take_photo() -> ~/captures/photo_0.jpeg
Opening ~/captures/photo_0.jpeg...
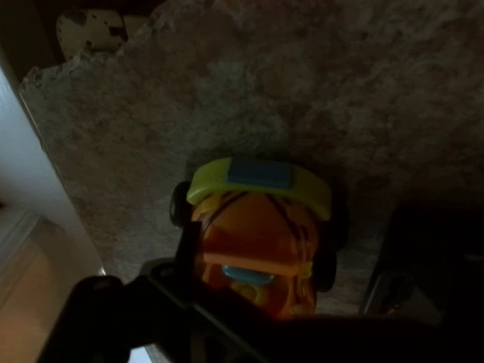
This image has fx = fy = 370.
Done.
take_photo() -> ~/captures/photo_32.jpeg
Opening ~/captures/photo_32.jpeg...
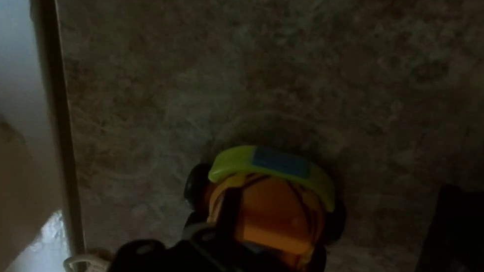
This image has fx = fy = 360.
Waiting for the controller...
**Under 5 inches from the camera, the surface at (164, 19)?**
no

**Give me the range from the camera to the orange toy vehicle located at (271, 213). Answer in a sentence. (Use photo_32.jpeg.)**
As far as I can tell, the orange toy vehicle located at (271, 213) is 7.0 inches from the camera.

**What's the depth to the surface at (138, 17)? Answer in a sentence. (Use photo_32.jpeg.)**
Looking through the camera, the surface at (138, 17) is about 7.7 inches away.

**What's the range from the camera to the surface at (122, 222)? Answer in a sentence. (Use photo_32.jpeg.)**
In camera coordinates, the surface at (122, 222) has a depth of 11.2 inches.

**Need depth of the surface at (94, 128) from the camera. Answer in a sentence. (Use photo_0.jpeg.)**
The range from the camera to the surface at (94, 128) is 8.1 inches.

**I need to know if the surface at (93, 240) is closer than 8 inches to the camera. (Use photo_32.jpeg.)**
no

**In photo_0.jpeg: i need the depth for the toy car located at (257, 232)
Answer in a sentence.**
The camera sees the toy car located at (257, 232) at a depth of 6.1 inches.

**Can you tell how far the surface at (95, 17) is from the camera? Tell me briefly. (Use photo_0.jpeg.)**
The surface at (95, 17) sits 7.1 inches from the camera.

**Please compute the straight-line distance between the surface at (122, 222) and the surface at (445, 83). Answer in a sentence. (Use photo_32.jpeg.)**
A string stretched from the surface at (122, 222) to the surface at (445, 83) would measure 9.5 inches.

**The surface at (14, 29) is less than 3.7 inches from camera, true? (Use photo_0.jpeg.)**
no

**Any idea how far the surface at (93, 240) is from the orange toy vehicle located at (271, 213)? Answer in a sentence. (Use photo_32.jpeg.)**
A string stretched from the surface at (93, 240) to the orange toy vehicle located at (271, 213) would measure 7.5 inches.

